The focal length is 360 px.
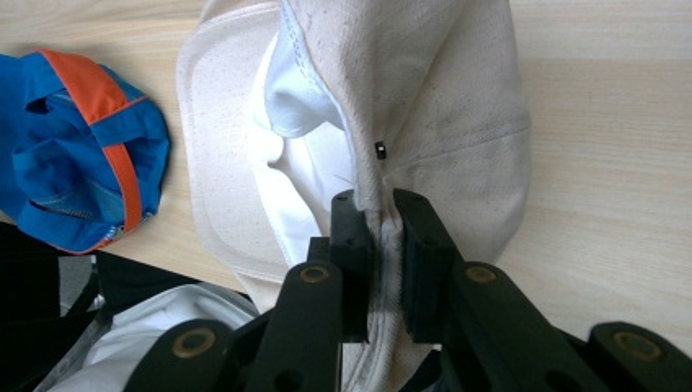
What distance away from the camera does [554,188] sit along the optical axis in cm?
20.0

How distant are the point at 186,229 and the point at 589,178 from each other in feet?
0.987

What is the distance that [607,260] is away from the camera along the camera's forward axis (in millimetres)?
196

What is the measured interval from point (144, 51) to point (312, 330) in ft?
1.064

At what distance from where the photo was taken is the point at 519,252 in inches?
8.37

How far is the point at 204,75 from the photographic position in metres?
0.247

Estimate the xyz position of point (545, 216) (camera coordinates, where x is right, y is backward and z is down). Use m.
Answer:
(0.116, -0.204, 0.012)

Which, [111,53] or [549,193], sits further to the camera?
[111,53]

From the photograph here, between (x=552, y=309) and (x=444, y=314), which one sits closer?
(x=444, y=314)

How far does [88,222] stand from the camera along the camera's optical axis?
0.339m

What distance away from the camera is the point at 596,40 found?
0.594 feet

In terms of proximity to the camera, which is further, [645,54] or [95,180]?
[95,180]

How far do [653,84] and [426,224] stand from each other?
174 mm

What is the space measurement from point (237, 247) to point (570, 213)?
0.222 m

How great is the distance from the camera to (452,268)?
0.244 feet

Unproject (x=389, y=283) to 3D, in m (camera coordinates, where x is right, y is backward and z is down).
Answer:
(0.011, -0.086, 0.021)

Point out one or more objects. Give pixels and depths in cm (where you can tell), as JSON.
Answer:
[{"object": "cream fabric", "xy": [441, 98]}, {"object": "blue cap", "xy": [77, 147], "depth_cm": 28.1}]

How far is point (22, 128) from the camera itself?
33.4 centimetres
